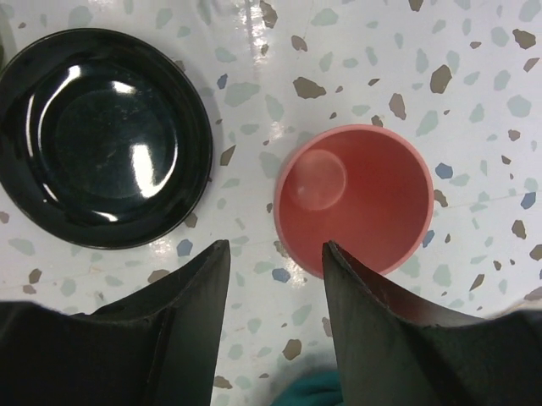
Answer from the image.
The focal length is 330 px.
Along the approach direction, how far is the black plate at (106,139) past the fingertips?
A) 5.7 cm B) 11.2 cm
B
Gripper aimed at the salmon-pink cup, within 5 cm?
A) No B) Yes
A
Please say if the black plate is on the left or right of the tool.
A) left B) right
A
Quick one: lateral offset from the jaws to the green cloth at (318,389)?
A) right: 3.5 cm B) left: 3.5 cm
A
After going 4 cm forward, am I still short of the salmon-pink cup?
A) No B) Yes
B
In this picture, how far from the camera is the green cloth?
A) 8.2 cm B) 14.9 cm C) 26.8 cm D) 4.6 cm
C
